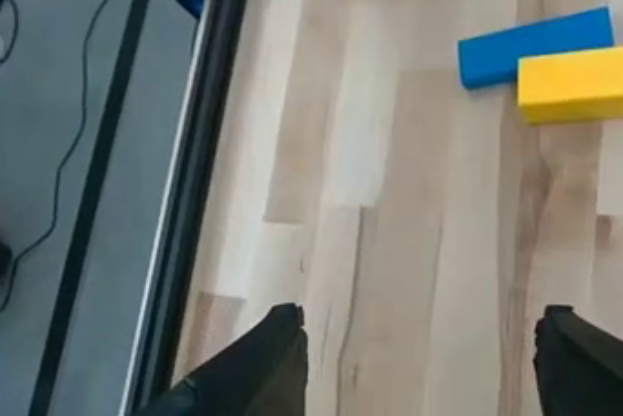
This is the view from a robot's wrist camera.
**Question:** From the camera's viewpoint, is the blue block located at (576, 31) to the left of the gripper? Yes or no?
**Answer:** no

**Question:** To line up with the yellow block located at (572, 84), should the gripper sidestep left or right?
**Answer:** right

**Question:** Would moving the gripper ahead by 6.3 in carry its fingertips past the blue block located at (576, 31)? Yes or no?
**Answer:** no

